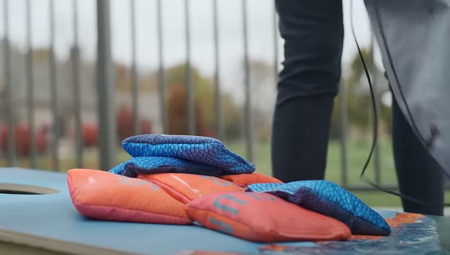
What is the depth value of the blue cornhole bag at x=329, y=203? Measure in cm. 81.0 cm
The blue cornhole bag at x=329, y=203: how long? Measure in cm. 14.9 cm
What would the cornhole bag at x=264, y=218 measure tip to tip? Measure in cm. 15.6 cm
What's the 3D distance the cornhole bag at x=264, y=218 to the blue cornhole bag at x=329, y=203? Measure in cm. 8.4 cm
